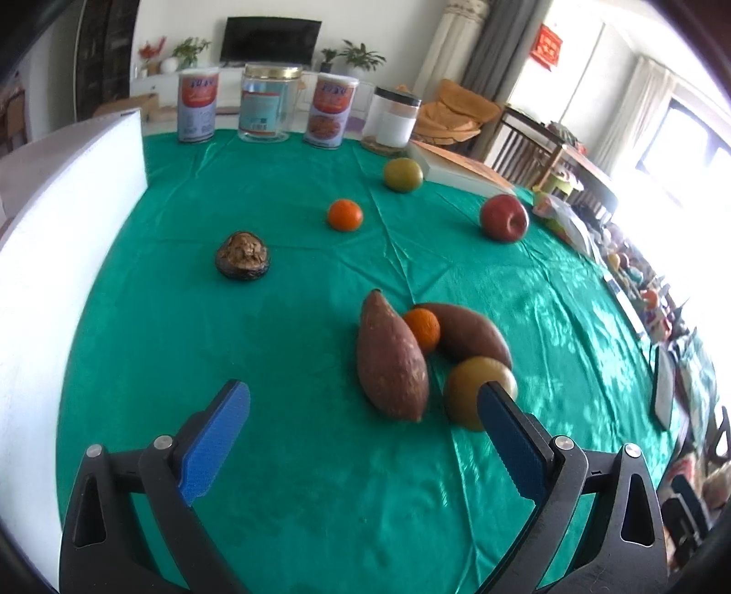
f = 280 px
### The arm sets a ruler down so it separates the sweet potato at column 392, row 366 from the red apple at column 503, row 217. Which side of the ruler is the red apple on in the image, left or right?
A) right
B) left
A

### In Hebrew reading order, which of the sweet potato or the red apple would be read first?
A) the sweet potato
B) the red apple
B

